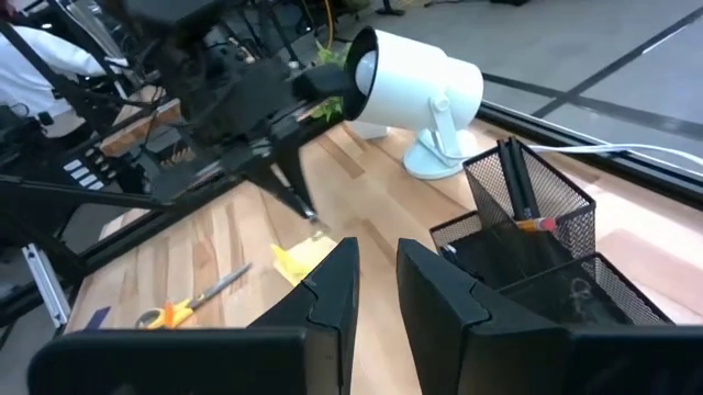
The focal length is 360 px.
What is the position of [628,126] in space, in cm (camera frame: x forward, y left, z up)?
(154.2, -121.5, 29.7)

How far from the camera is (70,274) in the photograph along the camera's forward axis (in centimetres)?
65.4

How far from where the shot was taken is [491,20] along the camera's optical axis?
3076mm

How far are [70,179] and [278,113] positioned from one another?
1.761m

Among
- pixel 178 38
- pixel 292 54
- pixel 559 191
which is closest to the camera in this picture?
pixel 178 38

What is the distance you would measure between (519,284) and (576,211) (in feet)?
0.232

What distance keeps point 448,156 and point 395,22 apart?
13.999 ft

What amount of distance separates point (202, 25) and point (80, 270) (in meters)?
0.635

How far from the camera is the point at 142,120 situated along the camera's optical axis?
155.8cm

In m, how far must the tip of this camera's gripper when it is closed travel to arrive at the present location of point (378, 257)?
0.315

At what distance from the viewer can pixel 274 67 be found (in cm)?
24.7

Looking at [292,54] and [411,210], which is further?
[292,54]

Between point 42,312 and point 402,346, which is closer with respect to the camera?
point 402,346

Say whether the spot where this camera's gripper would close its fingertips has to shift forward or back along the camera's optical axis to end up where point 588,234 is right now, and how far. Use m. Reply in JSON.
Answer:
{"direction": "forward", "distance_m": 0.138}

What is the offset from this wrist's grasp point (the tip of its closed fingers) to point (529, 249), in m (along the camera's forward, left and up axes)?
(0.159, -0.125, -0.023)

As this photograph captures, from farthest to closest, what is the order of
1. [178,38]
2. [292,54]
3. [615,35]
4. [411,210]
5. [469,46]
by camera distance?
[292,54]
[469,46]
[615,35]
[411,210]
[178,38]

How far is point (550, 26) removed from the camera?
253.4cm

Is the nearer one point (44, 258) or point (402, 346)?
point (402, 346)

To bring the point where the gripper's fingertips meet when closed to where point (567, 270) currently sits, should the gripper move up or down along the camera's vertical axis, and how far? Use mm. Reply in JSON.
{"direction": "down", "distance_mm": 39}

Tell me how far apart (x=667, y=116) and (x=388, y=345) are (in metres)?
1.813

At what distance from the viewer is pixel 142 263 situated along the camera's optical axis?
62.6 cm

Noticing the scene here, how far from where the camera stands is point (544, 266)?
0.274 metres

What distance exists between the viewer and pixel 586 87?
1.861m

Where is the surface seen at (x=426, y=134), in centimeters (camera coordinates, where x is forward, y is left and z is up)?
(51.9, -11.1, 8.8)

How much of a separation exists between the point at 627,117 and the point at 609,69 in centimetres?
47.6

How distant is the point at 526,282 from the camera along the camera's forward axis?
0.270 m

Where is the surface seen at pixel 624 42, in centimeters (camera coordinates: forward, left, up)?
(202.5, -157.2, 87.6)
